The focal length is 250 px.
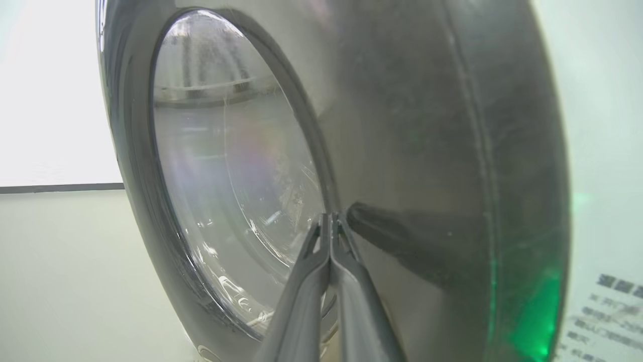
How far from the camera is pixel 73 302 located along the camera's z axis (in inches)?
22.68

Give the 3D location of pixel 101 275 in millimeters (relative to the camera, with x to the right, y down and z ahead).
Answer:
(-631, 267, 664)

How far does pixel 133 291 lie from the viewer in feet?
2.063

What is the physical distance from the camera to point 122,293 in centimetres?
61.9

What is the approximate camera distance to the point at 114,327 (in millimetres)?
533

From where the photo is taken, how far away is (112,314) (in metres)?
0.564

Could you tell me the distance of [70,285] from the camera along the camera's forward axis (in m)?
0.621

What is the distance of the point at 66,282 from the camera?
0.628 metres

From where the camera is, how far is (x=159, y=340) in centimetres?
52.4

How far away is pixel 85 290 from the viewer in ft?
2.005
